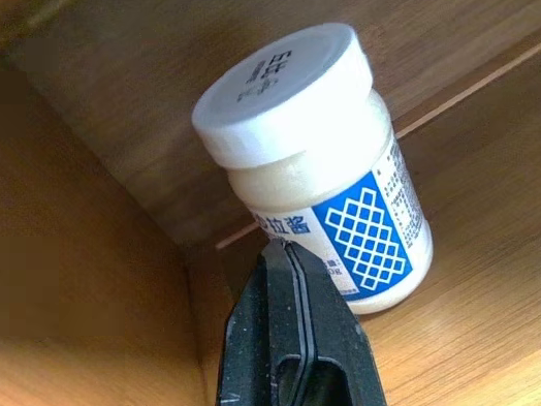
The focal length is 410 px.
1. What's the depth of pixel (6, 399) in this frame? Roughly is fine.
About 9 cm.
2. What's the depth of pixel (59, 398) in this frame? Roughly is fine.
About 10 cm.
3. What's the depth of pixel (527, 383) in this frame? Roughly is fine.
About 13 cm.
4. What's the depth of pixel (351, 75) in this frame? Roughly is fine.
About 12 cm.
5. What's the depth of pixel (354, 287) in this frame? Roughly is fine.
About 15 cm.
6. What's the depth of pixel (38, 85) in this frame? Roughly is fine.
About 20 cm.
